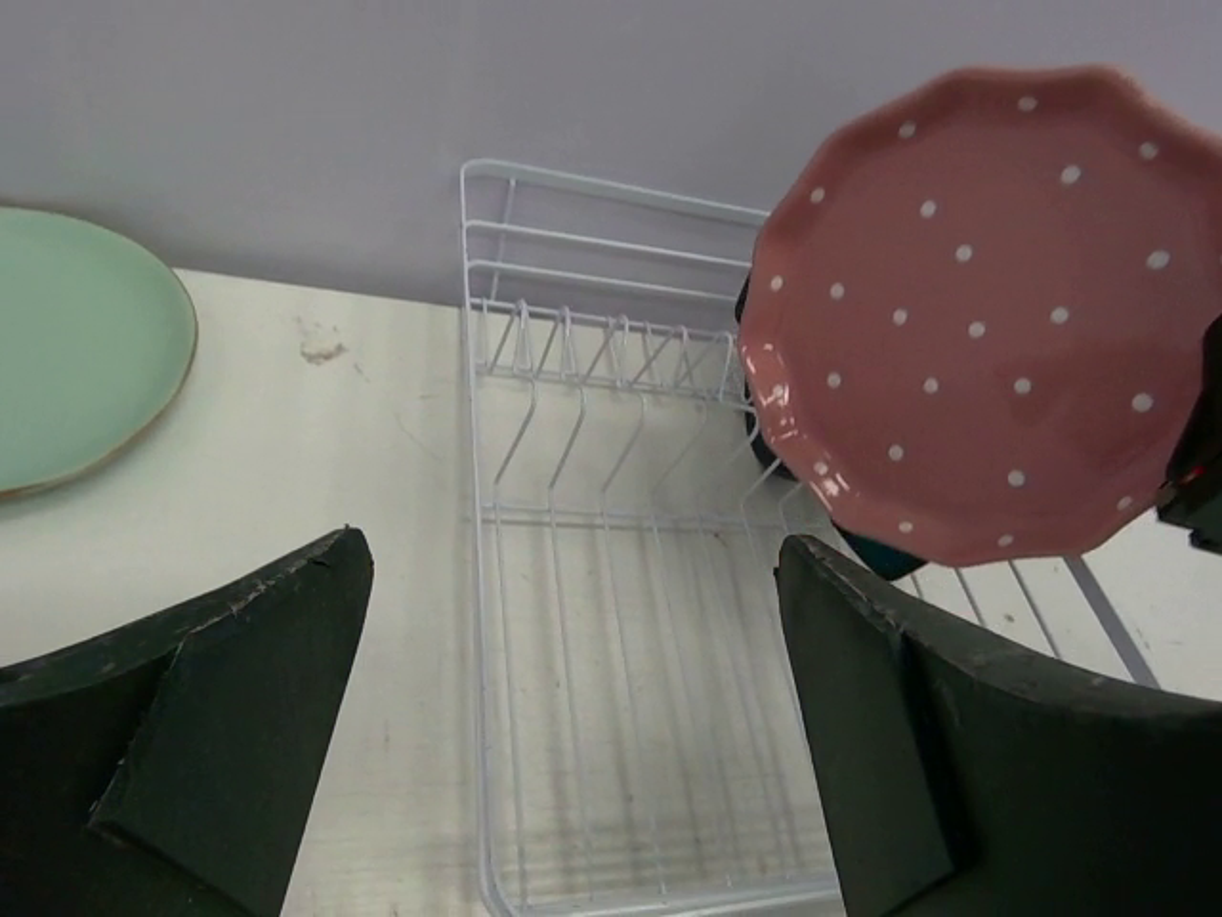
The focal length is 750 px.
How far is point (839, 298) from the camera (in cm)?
33.6
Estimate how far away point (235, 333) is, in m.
0.44
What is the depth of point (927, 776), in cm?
8.2
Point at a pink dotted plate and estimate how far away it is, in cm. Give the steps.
Position in the image: (986, 297)
Edge pixels: (981, 69), (981, 560)
Size in pixels = 560 − 69 = 491 px
Actual size ≈ 18.8 cm
Depth = focal length × actual size / size in pixels = 750 × 18.8 / 491 = 28.7 cm
